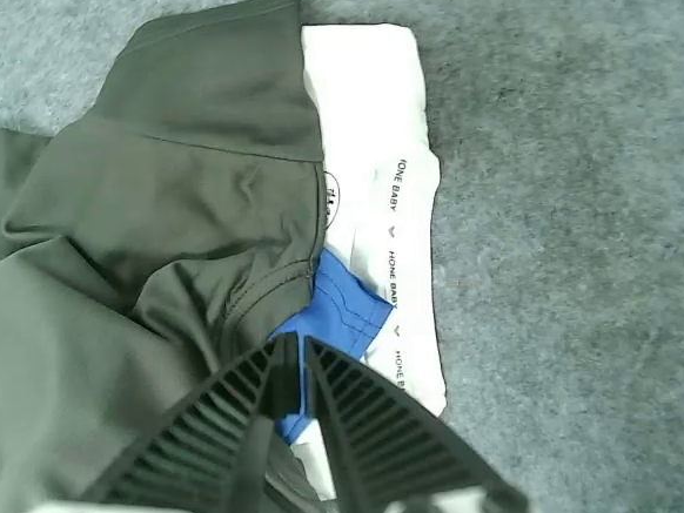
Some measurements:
Operator: At what distance from the camera does pixel (480, 351) appear? Use inches. A rough figure will do. Digits only.
Robot: 10
Operator: distance camera pixel (155, 209)
Use inches. A rough figure will do. Digits only.
Robot: 10
Operator: How far off is pixel (354, 2) from whoever took this picture? Use inches. A rough figure will do. Digits only.
Robot: 10
Operator: Would you say pixel (394, 206) sits under 20 inches away from the camera?
Robot: yes
Operator: Tell me the distance between pixel (394, 206) and pixel (354, 2). Use inches. A rough figure will do. Digits only.
Robot: 4
